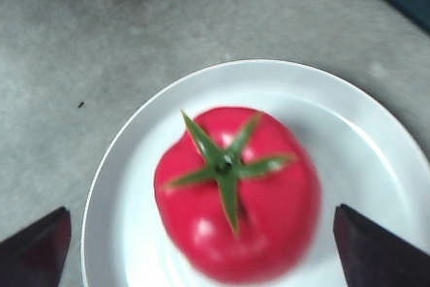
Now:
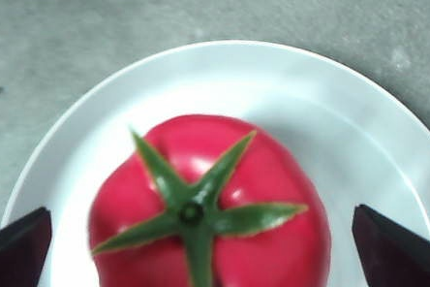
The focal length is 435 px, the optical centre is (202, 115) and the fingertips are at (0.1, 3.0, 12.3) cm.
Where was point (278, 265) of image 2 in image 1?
[281, 197]
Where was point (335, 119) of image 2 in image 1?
[330, 115]
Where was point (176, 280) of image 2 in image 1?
[214, 208]
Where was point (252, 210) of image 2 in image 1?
[262, 162]
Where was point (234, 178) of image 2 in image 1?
[251, 144]
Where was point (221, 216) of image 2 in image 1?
[243, 168]
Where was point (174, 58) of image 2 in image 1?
[209, 74]
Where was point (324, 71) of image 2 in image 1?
[319, 79]
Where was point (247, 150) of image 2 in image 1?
[258, 126]
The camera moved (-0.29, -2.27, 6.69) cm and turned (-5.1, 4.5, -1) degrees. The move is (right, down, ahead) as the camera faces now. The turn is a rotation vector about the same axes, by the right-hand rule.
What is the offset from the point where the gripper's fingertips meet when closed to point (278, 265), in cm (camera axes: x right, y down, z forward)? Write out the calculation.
Same point in image 1: (281, 197)
Lens distortion: small
Corrected for the turn = (281, 197) rotated by (5.1, -4.5, 1) degrees = (244, 158)
Disparity in y = 158 - 265 = -107 px
Pixels from centre = 158 - 115 = 43 px
Depth = (focal length * move down - pixels from centre * move ahead) / disparity = (435 * (-2.27) - 43 * 6.69) / (-107) = (-987.45 - 287.67) / (-107) = -1275.12 / (-107) = 11.9 cm
Right of the camera = (x - centre x) * depth / focal length = (278 - 202) * 11.9 / 435 = 2.1 cm
Down from the camera = (y - centre y) * depth / focal length = (265 - 115) * 11.9 / 435 = 4.1 cm
From the fingertips = (right, down, depth) - fingertips = (2.1, 4.1, 11.9) - (0.1, 3.0, 12.3) = (2.0, 1.1, -0.4) cm
Between the fingers? maybe
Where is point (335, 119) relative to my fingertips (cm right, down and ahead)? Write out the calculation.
Same point in image 1: (330, 115)
Lens distortion: small
Corrected for the turn = (330, 115) rotated by (5.1, -4.5, 1) degrees = (294, 78)
Disparity in x = 294 - 335 = -41 px
Pixels from centre = 294 - 202 = 92 px
Depth = (focal length * move right - pixels from centre * move ahead) / disparity = (435 * (-0.29) - 92 * 6.69) / (-41) = (-126.15 - 615.48) / (-41) = -741.63 / (-41) = 18.1 cm
Right of the camera = (x - centre x) * depth / focal length = (335 - 202) * 18.1 / 435 = 5.5 cm
Down from the camera = (y - centre y) * depth / focal length = (119 - 115) * 18.1 / 435 = 0.2 cm
From the fingertips = (right, down, depth) - fingertips = (5.5, 0.2, 18.1) - (0.1, 3.0, 12.3) = (5.4, -2.8, 5.8) cm
Between the fingers? no
